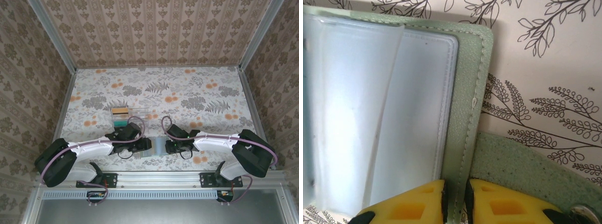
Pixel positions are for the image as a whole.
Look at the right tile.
**Question:** From this vantage point, how far off is the green strap at pixel (x=530, y=168)?
(1) 2.7 cm
(2) 7.9 cm
(3) 4.6 cm
(4) 1.6 cm
**Answer:** 2

**Question:** I need to know if the point at (x=525, y=66) is closer than 3 cm to the camera.
(1) No
(2) Yes
**Answer:** 1

**Question:** Roughly how much farther back than the point at (x=406, y=164) is the point at (x=350, y=214)?
**Answer:** 2.2 cm.

**Question:** whats closer to the camera the point at (x=559, y=0) or the point at (x=303, y=218)
(1) the point at (x=303, y=218)
(2) the point at (x=559, y=0)
**Answer:** 2

